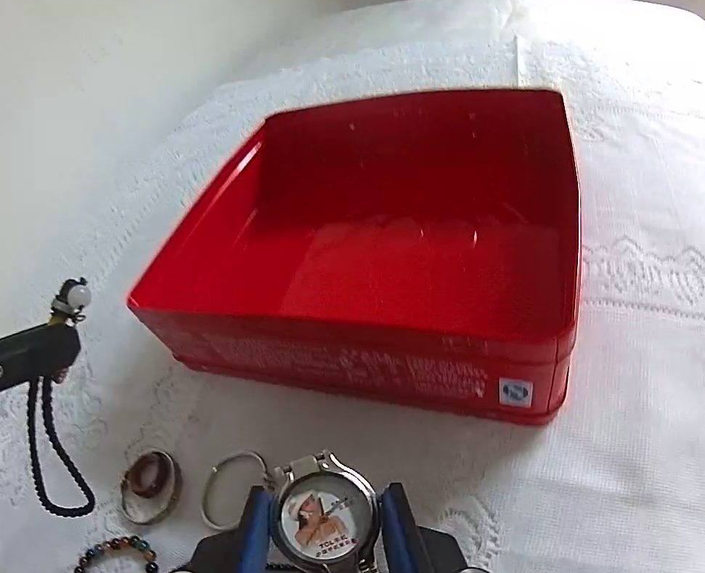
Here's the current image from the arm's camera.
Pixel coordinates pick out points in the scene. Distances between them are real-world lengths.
the spot at pixel (529, 369) / the spot at pixel (9, 369) distance: 19.6 cm.
the spot at pixel (251, 481) depth estimate: 21.6 cm.
distance camera to the spot at pixel (588, 191): 29.1 cm.
the spot at pixel (9, 369) depth value: 12.4 cm.
the spot at pixel (474, 513) → the spot at pixel (251, 481) length: 11.8 cm.
the spot at pixel (303, 72) vs the spot at pixel (474, 513) depth delta: 49.2 cm.
range the spot at pixel (121, 235) to the spot at pixel (303, 72): 38.8 cm.
